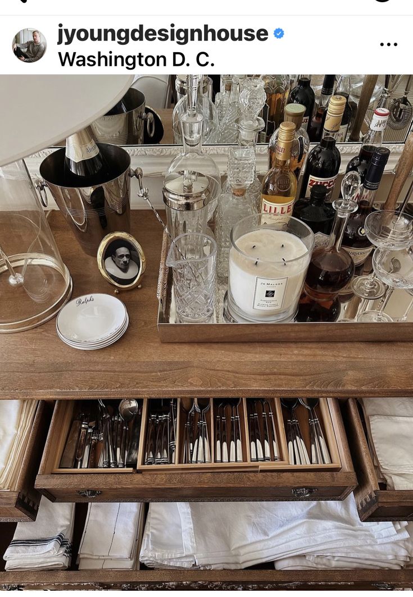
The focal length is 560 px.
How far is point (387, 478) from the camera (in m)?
1.05
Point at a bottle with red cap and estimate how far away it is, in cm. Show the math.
Location: (369, 144)
Edge pixels: (356, 199), (385, 108)
Size in pixels = sqrt((385 - 356)**2 + (199 - 108)**2) = 96 px
Physical size ~ 18.1 cm
Distance = focal length * physical size / size in pixels = 560 * 18.1 / 96 = 105.6 cm
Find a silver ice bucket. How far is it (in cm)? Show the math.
Location: (93, 199)
Edge pixels: (58, 149), (114, 231)
Size in pixels = sqrt((114 - 58)**2 + (231 - 149)**2) = 99 px
Physical size ~ 19.3 cm
Distance = focal length * physical size / size in pixels = 560 * 19.3 / 99 = 109.2 cm
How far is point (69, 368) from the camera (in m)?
0.98
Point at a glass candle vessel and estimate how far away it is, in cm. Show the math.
Location: (267, 268)
Edge pixels: (254, 322), (279, 221)
Size in pixels = sqrt((279 - 254)**2 + (322 - 221)**2) = 104 px
Physical size ~ 18.0 cm
Distance = focal length * physical size / size in pixels = 560 * 18.0 / 104 = 96.9 cm
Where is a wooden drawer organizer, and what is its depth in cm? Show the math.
Location: (200, 474)
Edge pixels: (37, 474), (353, 470)
Size in pixels = sqrt((353 - 37)**2 + (474 - 470)**2) = 316 px
Physical size ~ 59.5 cm
Distance = focal length * physical size / size in pixels = 560 * 59.5 / 316 = 105.4 cm
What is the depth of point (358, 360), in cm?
100.1
